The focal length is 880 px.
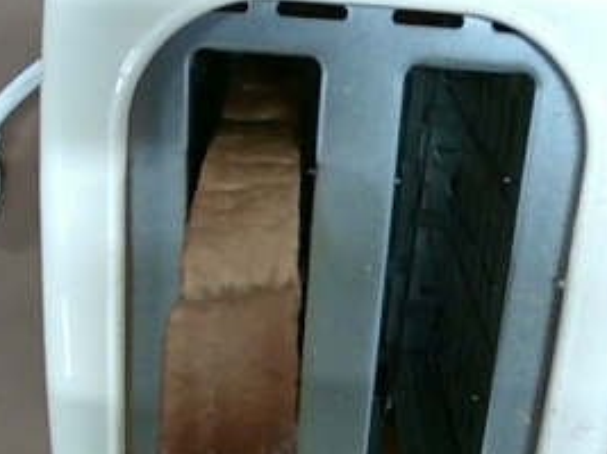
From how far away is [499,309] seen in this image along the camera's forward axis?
0.187m

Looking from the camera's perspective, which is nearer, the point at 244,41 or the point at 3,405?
the point at 244,41

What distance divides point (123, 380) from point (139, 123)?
0.185 ft

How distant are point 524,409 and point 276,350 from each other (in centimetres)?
8.3

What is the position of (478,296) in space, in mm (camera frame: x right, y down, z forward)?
(38, 15, 193)

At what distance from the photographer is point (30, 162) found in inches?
13.49

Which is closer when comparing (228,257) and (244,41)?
(228,257)

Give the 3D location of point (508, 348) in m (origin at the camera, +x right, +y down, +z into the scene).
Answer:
(0.043, 0.026, 0.188)

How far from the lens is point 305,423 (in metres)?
0.197

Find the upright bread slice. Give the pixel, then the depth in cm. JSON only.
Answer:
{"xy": [237, 380], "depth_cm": 12.4}

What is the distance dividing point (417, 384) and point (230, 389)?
0.094m

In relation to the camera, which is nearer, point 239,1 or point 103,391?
point 239,1

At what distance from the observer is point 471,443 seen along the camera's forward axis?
200mm

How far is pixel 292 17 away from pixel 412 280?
68 mm

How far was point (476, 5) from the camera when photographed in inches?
6.26

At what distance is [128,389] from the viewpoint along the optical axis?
0.192 m

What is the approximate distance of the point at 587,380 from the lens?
0.607 feet

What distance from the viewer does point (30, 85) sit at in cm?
32.8
